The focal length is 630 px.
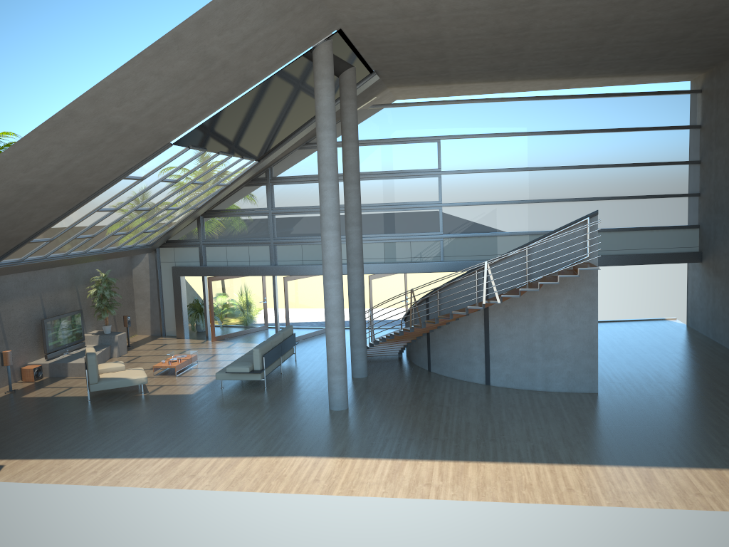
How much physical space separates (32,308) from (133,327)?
4824 millimetres

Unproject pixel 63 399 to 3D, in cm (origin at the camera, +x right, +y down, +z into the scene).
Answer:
(-651, 273, 1363)

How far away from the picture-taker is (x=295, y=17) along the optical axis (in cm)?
994

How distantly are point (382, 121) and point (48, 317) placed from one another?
34.0ft

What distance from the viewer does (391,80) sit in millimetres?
16331

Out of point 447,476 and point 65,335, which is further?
point 65,335

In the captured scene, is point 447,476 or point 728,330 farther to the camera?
point 728,330

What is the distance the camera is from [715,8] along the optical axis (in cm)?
1114

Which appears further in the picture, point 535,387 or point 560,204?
point 560,204

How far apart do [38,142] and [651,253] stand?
15.3 meters

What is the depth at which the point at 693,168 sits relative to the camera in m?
17.6

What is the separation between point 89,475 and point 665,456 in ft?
28.4

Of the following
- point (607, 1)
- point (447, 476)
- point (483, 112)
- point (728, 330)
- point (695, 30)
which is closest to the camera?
point (447, 476)

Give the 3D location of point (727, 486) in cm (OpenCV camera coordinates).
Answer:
(481, 282, 836)

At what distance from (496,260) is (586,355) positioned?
2.85 meters

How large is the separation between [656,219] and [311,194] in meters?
9.81

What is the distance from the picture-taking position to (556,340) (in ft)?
41.6

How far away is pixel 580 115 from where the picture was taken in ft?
57.3

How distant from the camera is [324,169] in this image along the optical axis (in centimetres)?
1170

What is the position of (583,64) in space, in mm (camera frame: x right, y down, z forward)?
(5325, -5083, 15358)

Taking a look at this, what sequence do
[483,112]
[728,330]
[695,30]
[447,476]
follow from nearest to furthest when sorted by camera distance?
[447,476] < [695,30] < [728,330] < [483,112]

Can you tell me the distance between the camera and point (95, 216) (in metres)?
13.8

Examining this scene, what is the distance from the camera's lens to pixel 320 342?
18.4 m
